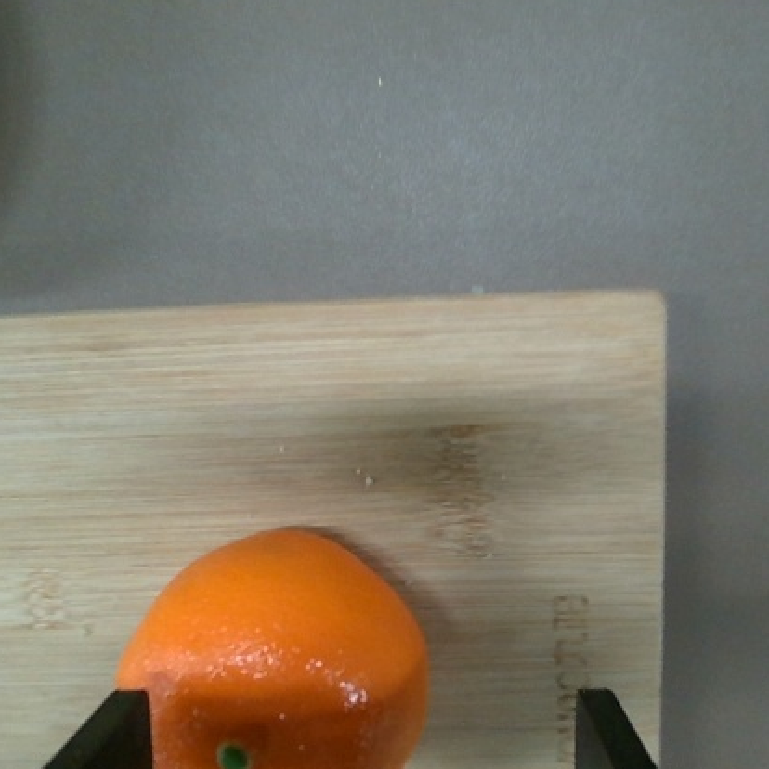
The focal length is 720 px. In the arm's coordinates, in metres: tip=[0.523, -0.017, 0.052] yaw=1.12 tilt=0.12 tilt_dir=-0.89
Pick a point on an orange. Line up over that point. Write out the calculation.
Orange: pixel (279, 658)
Going straight down, the gripper lands at: (365, 705)
Gap right in the image ≈ -0.017 m
Gap up in the image ≈ 0.016 m
Image right, in the arm's axes = (cos(yaw), sin(yaw)) = (cos(1.12), sin(1.12)) = (0.436, 0.900)
Image up, in the arm's axes = (-sin(yaw), cos(yaw)) = (-0.900, 0.436)
Move = gap right · image right + gap up · image up = -0.017 · (0.436, 0.900) + 0.016 · (-0.900, 0.436) = (-0.022, -0.008) m
Goal = tip + move = (0.523, -0.017) + (-0.022, -0.008) = (0.501, -0.025) m
Length of the move = √((-0.022)² + (-0.008)²) = 0.023 m
Already lined up (within 0.02 m)? 0.023 ≥ 0.02, so no
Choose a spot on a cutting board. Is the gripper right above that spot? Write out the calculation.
Cutting board: pixel (47, 463)
Going straight down, the gripper lands at: (365, 705)
Gap right in the image ≈ -0.095 m
Gap up in the image ≈ 0.046 m
Image right, in the arm's axes = (cos(yaw), sin(yaw)) = (cos(1.12), sin(1.12)) = (0.436, 0.900)
Image up, in the arm's axes = (-sin(yaw), cos(yaw)) = (-0.900, 0.436)
Move = gap right · image right + gap up · image up = -0.095 · (0.436, 0.900) + 0.046 · (-0.900, 0.436) = (-0.083, -0.065) m
Goal = tip + move = (0.523, -0.017) + (-0.083, -0.065) = (0.440, -0.082) m
Length of the move = √((-0.083)² + (-0.065)²) = 0.105 m
Lined up (within 0.02 m)? 0.105 ≥ 0.02, so no
